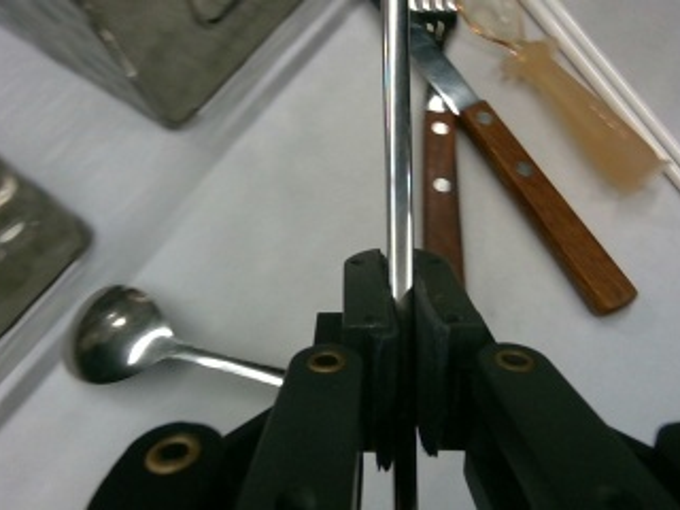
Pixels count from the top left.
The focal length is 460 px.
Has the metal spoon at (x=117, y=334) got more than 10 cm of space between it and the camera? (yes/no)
yes
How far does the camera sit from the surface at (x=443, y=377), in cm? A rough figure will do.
Estimated at 7 cm.
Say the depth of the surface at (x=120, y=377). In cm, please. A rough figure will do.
Somewhere near 16 cm.
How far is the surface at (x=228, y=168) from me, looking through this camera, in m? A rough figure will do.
The camera is 0.20 m from the surface at (x=228, y=168).
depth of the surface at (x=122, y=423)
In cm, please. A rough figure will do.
17 cm from the camera.
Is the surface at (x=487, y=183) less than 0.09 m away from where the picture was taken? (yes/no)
no
